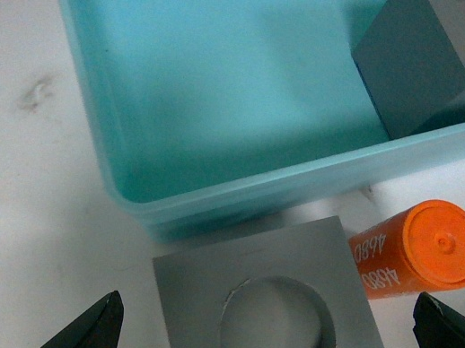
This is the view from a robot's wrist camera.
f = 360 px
Which way, left or right in the camera's view, would the cylinder at x=422, y=250 move if kicked on the side turned away from the round-recess cube at x=275, y=336?
Answer:
Left
Starting your eye at the round-recess cube at x=275, y=336 in the image and moving it to the cylinder at x=422, y=250, does your gaze move left or right?
Answer:
Right
Zoomed in at the bottom of this image and scrolling up, which of the round-recess cube at x=275, y=336 or the cylinder at x=422, y=250 comes into view first?
Answer:
The round-recess cube
